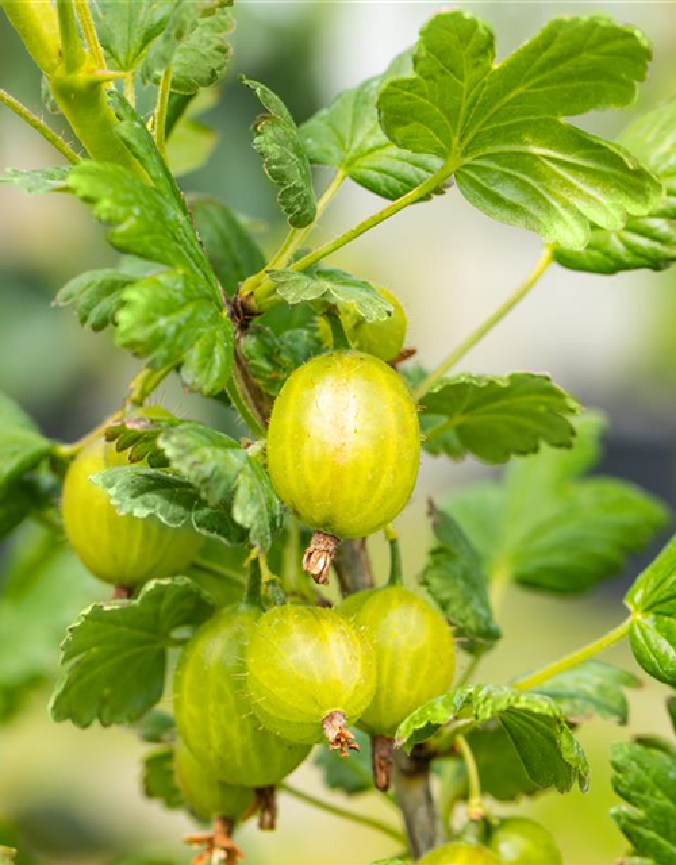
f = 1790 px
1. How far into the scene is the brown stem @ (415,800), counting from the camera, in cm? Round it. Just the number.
25
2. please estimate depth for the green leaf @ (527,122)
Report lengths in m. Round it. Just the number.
0.21
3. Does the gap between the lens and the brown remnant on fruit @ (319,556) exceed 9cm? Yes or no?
yes
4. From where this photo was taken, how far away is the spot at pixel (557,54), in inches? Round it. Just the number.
8
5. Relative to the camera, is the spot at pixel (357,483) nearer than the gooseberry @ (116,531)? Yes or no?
yes
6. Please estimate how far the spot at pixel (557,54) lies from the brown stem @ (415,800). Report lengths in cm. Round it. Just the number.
10
